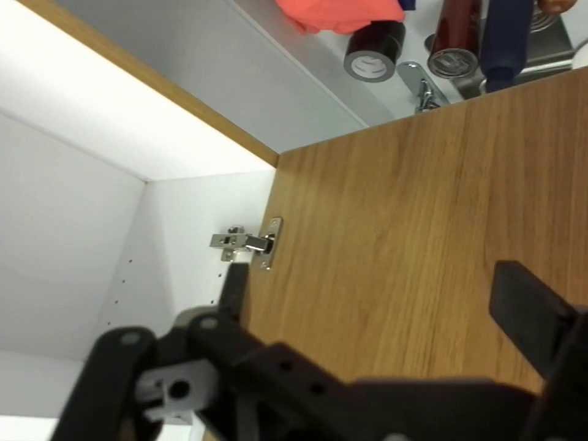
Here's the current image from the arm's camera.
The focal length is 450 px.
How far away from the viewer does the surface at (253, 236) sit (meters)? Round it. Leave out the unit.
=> 0.48
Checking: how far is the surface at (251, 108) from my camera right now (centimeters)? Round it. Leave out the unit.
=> 95
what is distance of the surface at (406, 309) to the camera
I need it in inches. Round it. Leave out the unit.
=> 13
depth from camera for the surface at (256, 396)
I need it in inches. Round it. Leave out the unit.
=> 4
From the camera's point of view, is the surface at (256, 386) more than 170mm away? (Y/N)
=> N
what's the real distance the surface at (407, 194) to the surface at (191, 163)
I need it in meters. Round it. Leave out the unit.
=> 0.30
